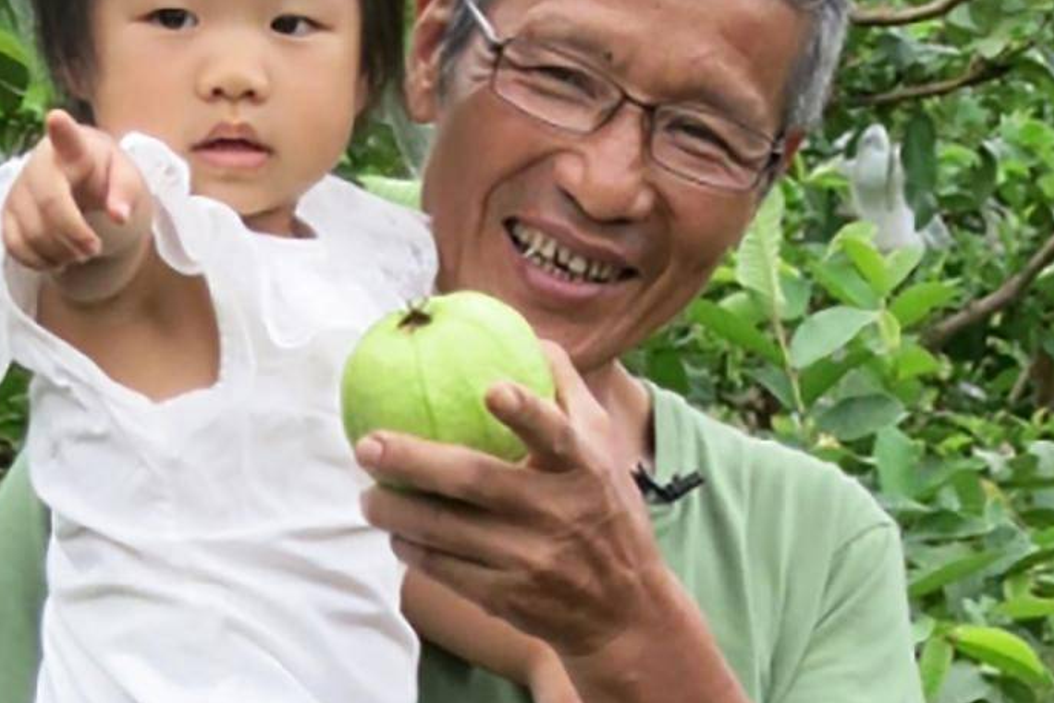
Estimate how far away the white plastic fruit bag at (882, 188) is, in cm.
489.8
